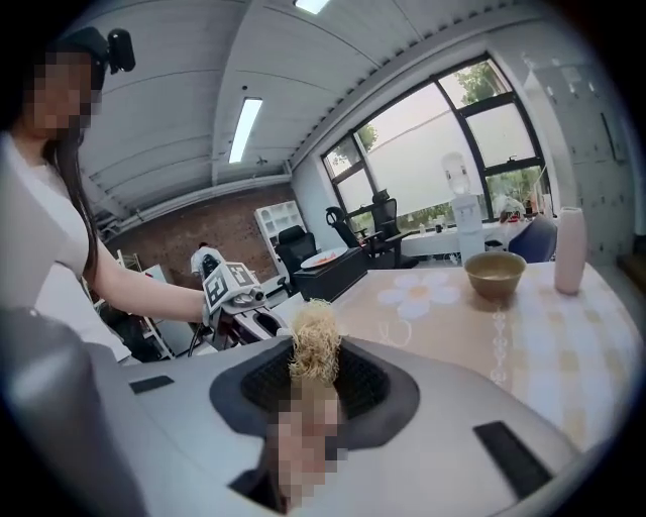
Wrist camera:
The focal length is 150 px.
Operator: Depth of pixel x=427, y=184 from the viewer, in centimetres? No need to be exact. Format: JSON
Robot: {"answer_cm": 188}
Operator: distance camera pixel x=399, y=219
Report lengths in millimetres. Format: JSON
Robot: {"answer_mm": 2525}
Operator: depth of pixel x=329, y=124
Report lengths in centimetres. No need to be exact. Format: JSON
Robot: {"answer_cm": 213}
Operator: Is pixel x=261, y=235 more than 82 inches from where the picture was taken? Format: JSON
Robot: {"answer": true}
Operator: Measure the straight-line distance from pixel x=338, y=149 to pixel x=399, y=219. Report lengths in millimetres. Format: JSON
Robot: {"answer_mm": 1839}
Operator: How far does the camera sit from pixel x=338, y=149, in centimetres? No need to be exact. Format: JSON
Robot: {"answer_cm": 267}
